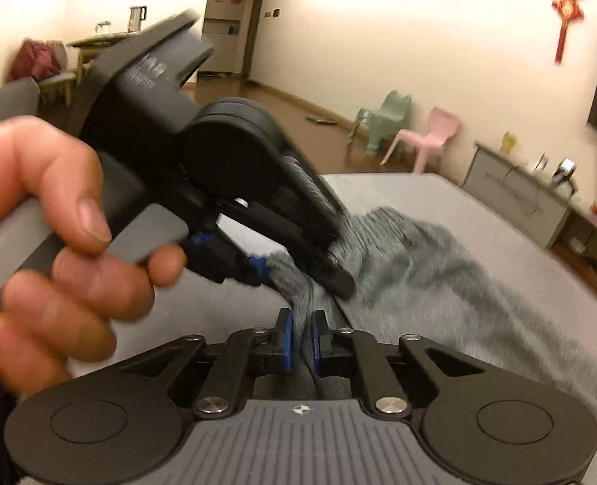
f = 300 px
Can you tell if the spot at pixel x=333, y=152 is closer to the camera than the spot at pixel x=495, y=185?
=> No
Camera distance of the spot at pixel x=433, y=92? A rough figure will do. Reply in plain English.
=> The spot at pixel x=433, y=92 is at a depth of 6ft.
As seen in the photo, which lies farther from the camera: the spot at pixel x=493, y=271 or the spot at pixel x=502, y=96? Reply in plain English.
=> In terms of distance to the camera, between the spot at pixel x=493, y=271 and the spot at pixel x=502, y=96 the larger belongs to the spot at pixel x=502, y=96.
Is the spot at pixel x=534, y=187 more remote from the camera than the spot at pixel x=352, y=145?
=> No
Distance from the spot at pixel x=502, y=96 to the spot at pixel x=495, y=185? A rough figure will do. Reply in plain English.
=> The segment joining the spot at pixel x=495, y=185 and the spot at pixel x=502, y=96 has a length of 2ft.
